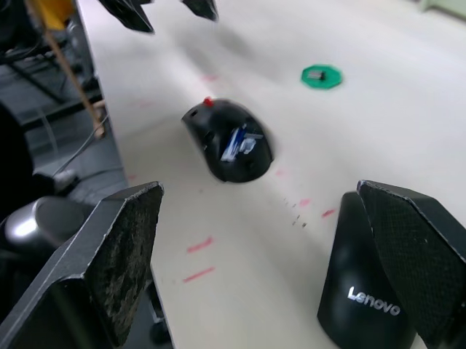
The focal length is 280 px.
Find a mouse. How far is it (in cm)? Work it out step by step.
Location: (231, 141)
Edge pixels: (203, 153), (259, 123)
Span in pixels = √((259 − 203)² + (153 − 123)²) = 64 px
Actual span ≈ 5.8 cm
Depth = focal length × actual span / span in pixels = 280 × 5.8 / 64 = 25.4 cm
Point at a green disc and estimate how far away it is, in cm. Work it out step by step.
Location: (317, 76)
Edge pixels: (301, 77), (341, 77)
Span in pixels = 341 − 301 = 40 px
Actual span ≈ 4.5 cm
Depth = focal length × actual span / span in pixels = 280 × 4.5 / 40 = 31.5 cm
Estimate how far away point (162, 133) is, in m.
0.30
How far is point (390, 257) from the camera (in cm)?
8.2
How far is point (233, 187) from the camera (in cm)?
24.1
